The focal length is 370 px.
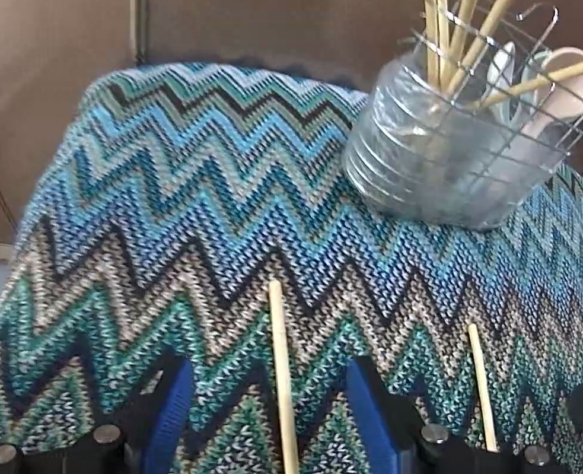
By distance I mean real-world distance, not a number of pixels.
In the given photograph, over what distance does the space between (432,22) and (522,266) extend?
18.8 centimetres

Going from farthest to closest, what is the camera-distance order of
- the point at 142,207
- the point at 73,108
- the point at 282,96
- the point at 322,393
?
the point at 73,108 → the point at 282,96 → the point at 142,207 → the point at 322,393

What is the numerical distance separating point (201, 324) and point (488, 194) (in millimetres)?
191

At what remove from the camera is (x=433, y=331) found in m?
0.19

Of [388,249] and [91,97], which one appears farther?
[91,97]

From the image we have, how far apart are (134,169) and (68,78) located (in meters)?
0.21

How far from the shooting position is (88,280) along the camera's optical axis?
153 millimetres

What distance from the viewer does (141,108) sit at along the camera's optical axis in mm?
236

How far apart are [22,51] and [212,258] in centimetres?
31.5

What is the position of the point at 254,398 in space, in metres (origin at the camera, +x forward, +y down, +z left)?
(0.147, 0.070, 0.016)

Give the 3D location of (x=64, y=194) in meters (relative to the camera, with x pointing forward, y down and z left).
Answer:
(0.170, -0.025, 0.123)

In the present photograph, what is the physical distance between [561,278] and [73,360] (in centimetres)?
33.9

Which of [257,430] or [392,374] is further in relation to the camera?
[392,374]

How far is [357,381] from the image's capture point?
10.7 cm

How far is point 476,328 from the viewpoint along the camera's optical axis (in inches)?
7.68

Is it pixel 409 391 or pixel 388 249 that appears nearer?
pixel 409 391

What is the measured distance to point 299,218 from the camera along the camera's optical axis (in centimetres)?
21.0

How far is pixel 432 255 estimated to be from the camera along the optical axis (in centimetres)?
21.9

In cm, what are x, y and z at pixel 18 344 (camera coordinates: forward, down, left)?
(12.3, 4.5, 12.2)

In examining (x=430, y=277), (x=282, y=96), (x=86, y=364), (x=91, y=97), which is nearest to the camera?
(x=86, y=364)

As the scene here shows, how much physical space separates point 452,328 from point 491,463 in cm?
13.3

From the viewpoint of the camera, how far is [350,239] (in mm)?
211

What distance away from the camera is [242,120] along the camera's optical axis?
0.832 ft
